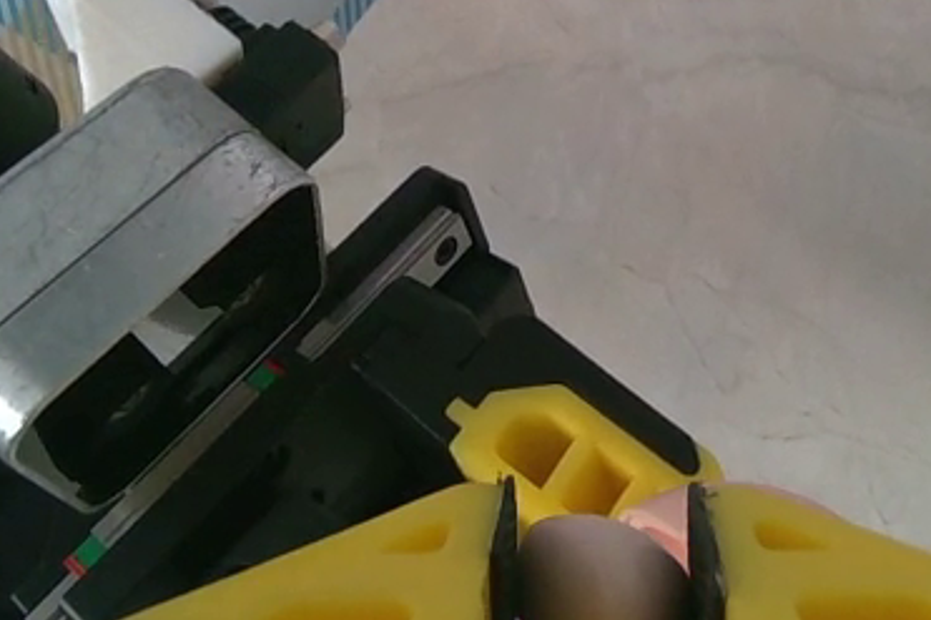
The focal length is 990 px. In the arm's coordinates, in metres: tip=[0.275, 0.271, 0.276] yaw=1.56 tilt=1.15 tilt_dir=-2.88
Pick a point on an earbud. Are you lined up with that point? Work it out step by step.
Earbud: at (603, 596)
Going straight down, the gripper lands at: (603, 538)
Gap right in the picture ≈ 0.003 m
Gap up in the picture ≈ -0.007 m
Picture right, in the arm's axes = (cos(yaw), sin(yaw)) = (cos(1.56), sin(1.56)) = (0.011, 1.000)
Picture up, in the arm's axes = (-sin(yaw), cos(yaw)) = (-1.000, 0.011)
Move = gap right · picture right + gap up · picture up = 0.003 · (0.011, 1.000) + (-0.007) · (-1.000, 0.011) = (0.007, 0.003) m
New position = tip + move = (0.275, 0.271) + (0.007, 0.003) = (0.282, 0.274) m
Distance to move = √(0.007² + 0.003²) = 0.008 m
Lined up (within 0.02 m)? 0.008 < 0.02, so yes
